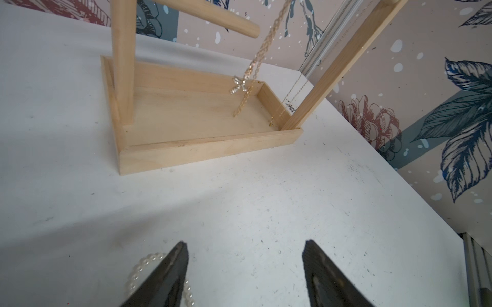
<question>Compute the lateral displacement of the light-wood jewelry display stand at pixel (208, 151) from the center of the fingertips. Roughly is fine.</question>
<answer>left: 5 cm</answer>
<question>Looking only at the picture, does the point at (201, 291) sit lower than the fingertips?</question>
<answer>yes</answer>
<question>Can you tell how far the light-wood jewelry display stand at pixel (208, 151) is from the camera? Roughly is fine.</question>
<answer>23 cm</answer>
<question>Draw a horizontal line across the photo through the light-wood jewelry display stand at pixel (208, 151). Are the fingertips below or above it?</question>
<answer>below</answer>
